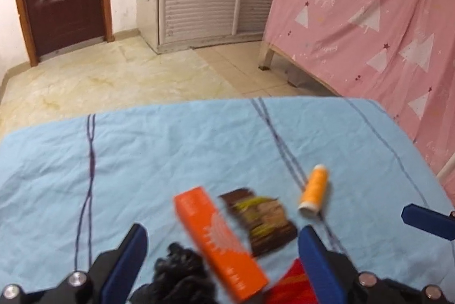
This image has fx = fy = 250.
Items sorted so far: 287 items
The orange bottle @ 314,190 and the orange carton @ 218,241: which of them is farther from the lens? -> The orange bottle.
Can you estimate how wide the orange carton @ 218,241 actually is (mm)? -> 27 mm.
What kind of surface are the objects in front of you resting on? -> They are resting on a surface covered with a light blue cloth with dark lines.
Report the longest visible dimension of the brown wrapper @ 259,224. Give it in mm. -> 58 mm.
Hey, how wide's the brown wrapper @ 259,224 (mm)? -> 37 mm.
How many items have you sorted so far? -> I have sorted 287 items so far.
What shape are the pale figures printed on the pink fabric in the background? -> Mostly triangles
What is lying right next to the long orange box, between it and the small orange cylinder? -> A brown packet
